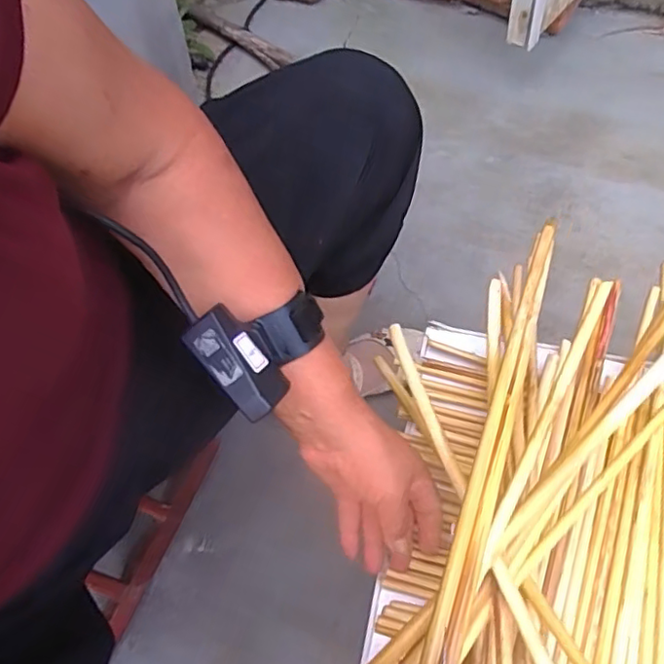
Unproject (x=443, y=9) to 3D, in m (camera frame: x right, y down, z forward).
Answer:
(0.249, -0.721, 1.309)

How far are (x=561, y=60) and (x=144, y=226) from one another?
1149 millimetres

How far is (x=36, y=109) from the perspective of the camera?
0.861 feet

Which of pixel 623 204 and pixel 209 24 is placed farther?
pixel 209 24

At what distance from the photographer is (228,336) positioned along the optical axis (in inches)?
13.91

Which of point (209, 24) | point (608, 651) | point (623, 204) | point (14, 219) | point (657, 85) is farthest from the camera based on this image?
point (209, 24)

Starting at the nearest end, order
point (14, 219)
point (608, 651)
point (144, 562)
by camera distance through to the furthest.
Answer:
point (14, 219) → point (608, 651) → point (144, 562)

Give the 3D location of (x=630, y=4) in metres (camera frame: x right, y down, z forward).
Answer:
(0.636, -0.698, 1.248)

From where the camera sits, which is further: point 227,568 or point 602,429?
point 227,568

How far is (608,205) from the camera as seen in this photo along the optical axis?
1001 millimetres

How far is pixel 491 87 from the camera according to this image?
1.185 metres

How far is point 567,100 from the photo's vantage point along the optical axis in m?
1.125

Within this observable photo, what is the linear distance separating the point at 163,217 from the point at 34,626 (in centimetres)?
25.5

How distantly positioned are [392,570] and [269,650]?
29.7cm

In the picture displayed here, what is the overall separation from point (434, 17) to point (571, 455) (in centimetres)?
121.2

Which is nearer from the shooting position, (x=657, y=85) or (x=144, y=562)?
(x=144, y=562)

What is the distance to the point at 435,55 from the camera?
1.245 metres

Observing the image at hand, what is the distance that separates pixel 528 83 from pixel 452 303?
1.837ft

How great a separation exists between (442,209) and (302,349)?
0.705 meters

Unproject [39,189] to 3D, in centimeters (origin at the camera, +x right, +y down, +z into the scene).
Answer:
(-12.9, -6.3, 26.1)

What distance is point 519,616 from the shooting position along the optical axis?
0.369 metres

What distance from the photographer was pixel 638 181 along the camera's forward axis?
3.378ft

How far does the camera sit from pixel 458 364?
588 mm
